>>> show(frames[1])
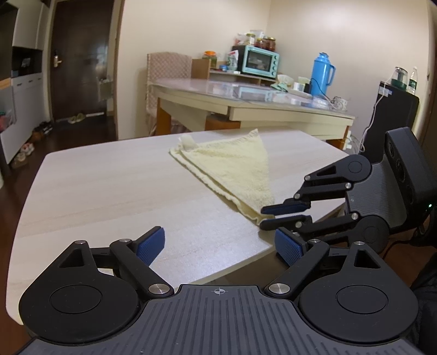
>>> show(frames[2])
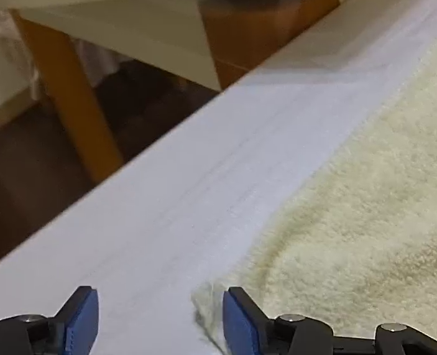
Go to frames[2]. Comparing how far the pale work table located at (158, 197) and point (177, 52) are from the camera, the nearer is the pale work table located at (158, 197).
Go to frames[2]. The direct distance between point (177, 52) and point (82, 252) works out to 26 centimeters.
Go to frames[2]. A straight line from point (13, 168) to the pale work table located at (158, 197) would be 142 centimeters long.
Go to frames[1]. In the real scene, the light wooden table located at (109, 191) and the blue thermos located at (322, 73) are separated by 136 centimeters, point to point.
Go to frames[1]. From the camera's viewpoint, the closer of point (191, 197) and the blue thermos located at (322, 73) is point (191, 197).
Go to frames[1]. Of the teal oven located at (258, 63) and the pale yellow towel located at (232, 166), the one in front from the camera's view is the pale yellow towel.
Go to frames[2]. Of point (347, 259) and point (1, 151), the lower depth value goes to point (347, 259).
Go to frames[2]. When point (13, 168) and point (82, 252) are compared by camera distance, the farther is point (13, 168).
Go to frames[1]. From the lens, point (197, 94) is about 59 centimeters away.
